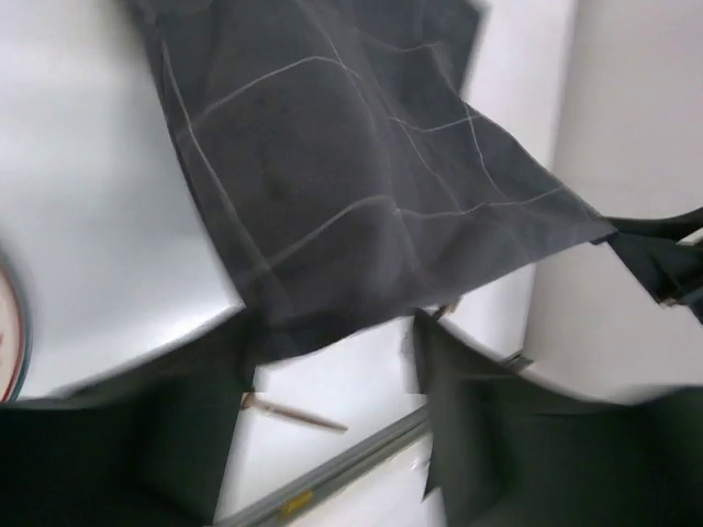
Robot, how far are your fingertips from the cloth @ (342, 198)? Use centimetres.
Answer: About 6.2 centimetres
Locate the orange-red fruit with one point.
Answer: No orange-red fruit visible
